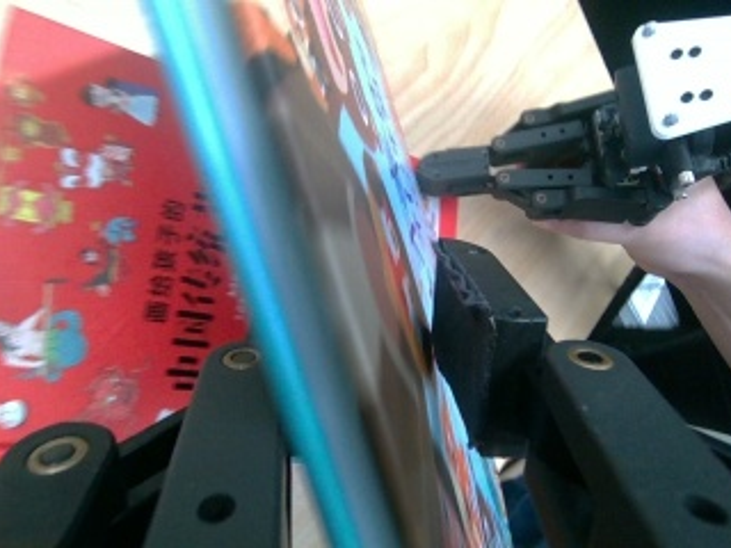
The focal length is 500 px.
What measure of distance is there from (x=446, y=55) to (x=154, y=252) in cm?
24.0

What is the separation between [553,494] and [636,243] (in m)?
0.269

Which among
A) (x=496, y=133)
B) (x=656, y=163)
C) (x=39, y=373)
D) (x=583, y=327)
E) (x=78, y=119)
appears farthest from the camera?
(x=583, y=327)

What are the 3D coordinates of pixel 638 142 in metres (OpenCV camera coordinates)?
(0.132, -0.064, 0.248)

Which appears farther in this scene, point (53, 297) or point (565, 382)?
point (53, 297)

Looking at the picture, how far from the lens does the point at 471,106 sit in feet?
1.151

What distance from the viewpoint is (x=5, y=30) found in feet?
0.630

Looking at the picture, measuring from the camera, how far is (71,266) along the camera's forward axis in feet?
0.634

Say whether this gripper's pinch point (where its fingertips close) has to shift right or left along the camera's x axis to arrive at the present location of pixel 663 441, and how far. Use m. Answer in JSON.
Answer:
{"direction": "right", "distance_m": 0.032}

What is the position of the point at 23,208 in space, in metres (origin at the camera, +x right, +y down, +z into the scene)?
(-0.138, -0.026, 0.190)

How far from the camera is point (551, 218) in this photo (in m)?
0.276

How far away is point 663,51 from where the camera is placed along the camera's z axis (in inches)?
8.82

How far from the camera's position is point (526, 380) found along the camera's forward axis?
0.084 meters

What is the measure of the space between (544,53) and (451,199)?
17.3 centimetres

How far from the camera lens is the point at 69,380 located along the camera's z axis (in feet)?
0.615

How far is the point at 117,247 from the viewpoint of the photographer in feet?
0.663

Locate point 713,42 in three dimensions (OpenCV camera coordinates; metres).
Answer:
(0.147, -0.098, 0.218)

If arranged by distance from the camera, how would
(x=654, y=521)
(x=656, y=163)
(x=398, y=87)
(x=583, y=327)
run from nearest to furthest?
1. (x=654, y=521)
2. (x=656, y=163)
3. (x=398, y=87)
4. (x=583, y=327)

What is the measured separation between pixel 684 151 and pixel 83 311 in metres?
0.279

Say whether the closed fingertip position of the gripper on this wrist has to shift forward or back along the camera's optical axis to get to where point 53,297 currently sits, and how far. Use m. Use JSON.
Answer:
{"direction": "forward", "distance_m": 0.076}

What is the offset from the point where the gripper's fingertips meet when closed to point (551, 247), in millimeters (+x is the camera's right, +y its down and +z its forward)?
(139, -22, 277)

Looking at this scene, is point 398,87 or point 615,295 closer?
point 398,87

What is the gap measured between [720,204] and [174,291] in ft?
0.991

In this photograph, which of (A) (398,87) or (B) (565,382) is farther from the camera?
(A) (398,87)

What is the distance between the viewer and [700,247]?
0.979ft

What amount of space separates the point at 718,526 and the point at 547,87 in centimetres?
41.0

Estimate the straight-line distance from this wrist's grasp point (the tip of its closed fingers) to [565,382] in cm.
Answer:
4.9
